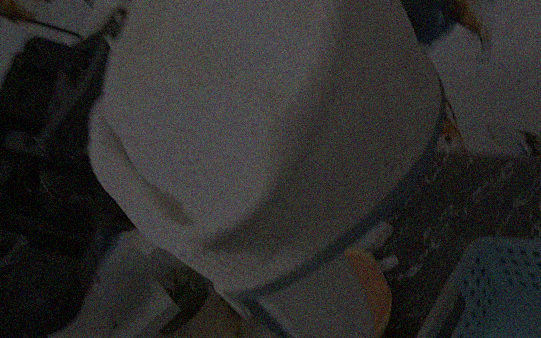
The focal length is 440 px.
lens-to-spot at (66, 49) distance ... 31.8 centimeters
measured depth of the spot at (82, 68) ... 31.1 centimeters
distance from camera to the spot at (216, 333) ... 72.2 centimeters
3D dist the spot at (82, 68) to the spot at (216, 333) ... 50.6 centimeters
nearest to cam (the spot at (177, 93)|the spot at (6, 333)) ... the spot at (177, 93)
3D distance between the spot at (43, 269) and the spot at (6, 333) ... 5.5 centimeters
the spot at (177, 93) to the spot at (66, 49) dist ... 17.1 centimeters
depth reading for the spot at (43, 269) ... 37.2 centimeters
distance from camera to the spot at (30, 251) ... 36.8 centimeters
